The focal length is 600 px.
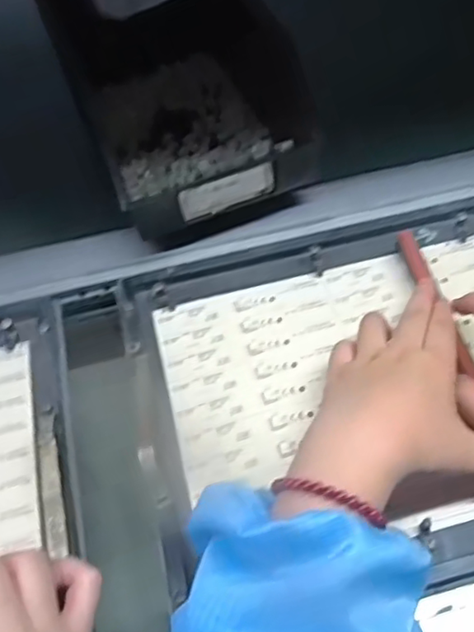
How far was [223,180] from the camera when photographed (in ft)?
1.457

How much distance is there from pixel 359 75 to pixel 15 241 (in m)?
0.508

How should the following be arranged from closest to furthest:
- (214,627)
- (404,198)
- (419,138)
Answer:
(214,627) < (404,198) < (419,138)

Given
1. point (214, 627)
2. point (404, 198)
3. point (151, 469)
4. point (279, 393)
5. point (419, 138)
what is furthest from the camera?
point (419, 138)

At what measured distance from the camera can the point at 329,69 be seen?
0.850 meters

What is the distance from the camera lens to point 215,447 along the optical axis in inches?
15.31

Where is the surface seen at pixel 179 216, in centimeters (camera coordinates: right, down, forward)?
(-4.1, -7.1, 44.8)

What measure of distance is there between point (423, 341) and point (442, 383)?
0.033 m

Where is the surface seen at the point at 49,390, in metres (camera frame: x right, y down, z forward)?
(-0.129, 0.052, 0.423)

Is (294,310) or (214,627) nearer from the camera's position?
(214,627)

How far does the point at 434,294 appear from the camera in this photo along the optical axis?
403mm

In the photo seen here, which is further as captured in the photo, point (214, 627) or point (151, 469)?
point (151, 469)

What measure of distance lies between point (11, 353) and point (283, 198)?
25.1cm

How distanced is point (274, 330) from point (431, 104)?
0.517 meters

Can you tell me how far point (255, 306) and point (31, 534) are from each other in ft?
0.712

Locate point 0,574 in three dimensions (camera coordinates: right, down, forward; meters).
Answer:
(-0.113, 0.124, 0.285)

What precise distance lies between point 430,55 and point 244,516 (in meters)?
0.701

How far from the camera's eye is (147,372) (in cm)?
42.1

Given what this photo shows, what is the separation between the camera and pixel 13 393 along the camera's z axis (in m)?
0.433

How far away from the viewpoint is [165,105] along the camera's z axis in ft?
1.861

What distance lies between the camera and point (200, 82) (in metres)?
0.575

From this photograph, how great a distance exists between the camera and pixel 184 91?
22.55 inches

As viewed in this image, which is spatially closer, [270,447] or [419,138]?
[270,447]
